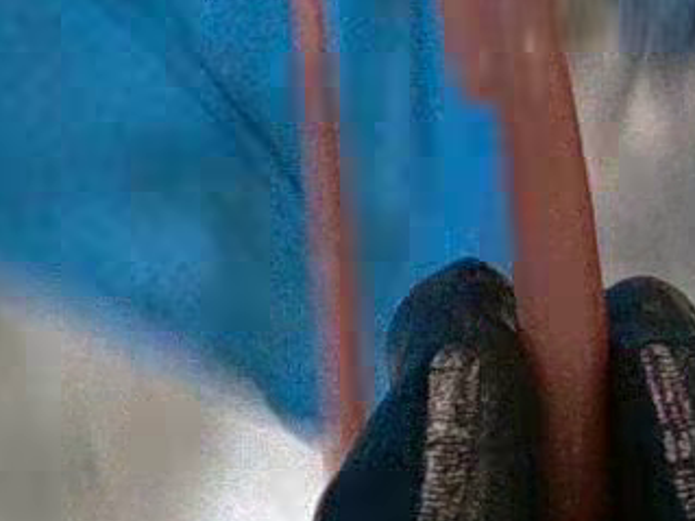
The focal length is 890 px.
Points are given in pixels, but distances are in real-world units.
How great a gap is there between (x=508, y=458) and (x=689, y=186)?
3.171 feet

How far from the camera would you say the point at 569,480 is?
0.069 m

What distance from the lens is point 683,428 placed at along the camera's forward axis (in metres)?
0.064

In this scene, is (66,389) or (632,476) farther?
(66,389)

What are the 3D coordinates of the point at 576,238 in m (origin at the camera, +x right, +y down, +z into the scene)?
(0.021, -0.002, 0.080)

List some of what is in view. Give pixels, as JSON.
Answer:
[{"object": "pink hanger", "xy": [543, 164]}]

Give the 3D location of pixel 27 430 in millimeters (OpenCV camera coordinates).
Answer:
(-337, 182, 996)

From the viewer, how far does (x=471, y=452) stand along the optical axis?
0.063m

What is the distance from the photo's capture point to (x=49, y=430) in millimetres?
989

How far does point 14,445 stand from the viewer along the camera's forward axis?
990 millimetres

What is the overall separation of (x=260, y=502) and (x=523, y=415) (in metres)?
0.851

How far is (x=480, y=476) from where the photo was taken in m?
0.062

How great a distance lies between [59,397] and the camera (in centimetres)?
100.7

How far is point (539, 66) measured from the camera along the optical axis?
8.5 centimetres
